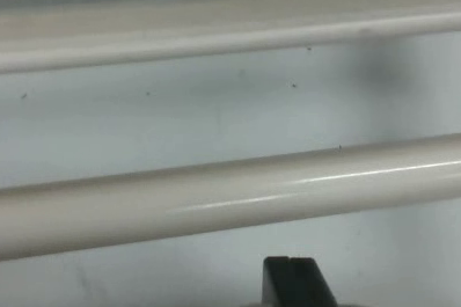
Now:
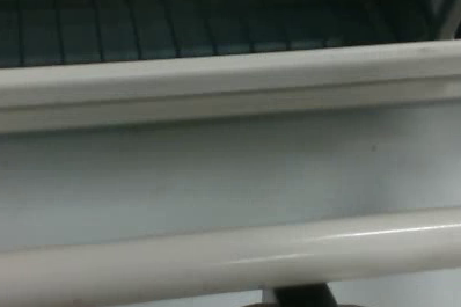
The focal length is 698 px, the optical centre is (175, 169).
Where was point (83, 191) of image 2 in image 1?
out of view
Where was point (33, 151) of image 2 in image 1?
out of view
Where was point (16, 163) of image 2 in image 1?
out of view
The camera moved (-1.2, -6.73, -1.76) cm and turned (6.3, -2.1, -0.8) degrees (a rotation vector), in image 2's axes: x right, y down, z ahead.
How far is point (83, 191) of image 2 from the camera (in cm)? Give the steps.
Same point in image 1: out of view, so can't triangulate
Depth ~ 41.1 cm
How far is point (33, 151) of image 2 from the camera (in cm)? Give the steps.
Same point in image 1: out of view, so can't triangulate
Depth ~ 42.8 cm
